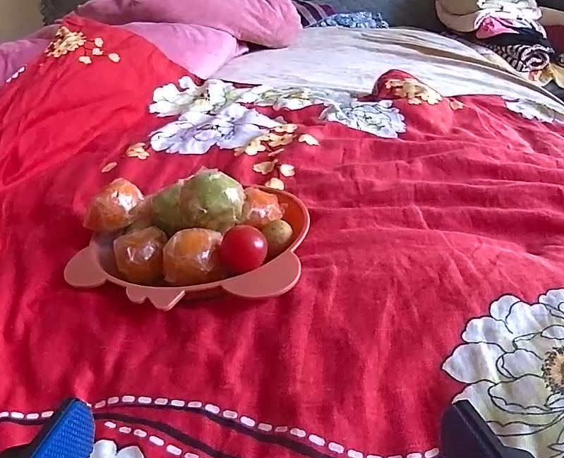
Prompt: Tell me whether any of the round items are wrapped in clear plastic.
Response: Yes, several of the round items are wrapped in clear plastic.

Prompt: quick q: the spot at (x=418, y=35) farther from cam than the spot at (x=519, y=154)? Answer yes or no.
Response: Yes.

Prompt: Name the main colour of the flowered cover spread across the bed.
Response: The flowered cover is mainly red.

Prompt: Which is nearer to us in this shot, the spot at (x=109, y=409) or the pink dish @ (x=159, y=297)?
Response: The spot at (x=109, y=409).

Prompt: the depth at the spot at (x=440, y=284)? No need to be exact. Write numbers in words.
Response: Two hundred thirty-six millimetres.

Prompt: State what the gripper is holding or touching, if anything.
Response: The gripper isn't holding anything; its jaws are open and empty.

